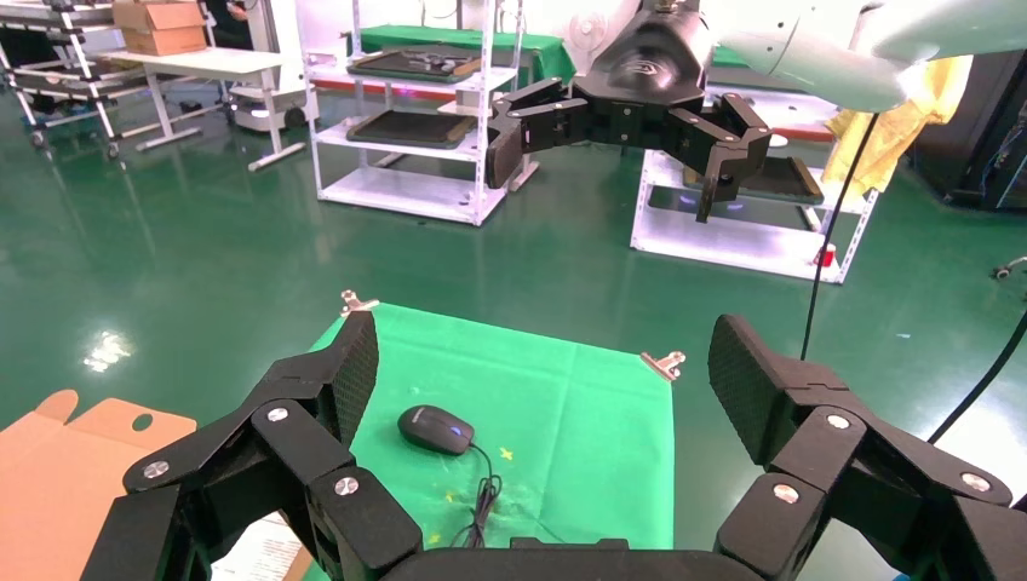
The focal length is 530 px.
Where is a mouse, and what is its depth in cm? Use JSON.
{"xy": [432, 429], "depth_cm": 68.9}
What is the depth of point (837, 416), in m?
0.105
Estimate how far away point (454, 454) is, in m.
0.697
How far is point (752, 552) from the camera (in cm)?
7.3
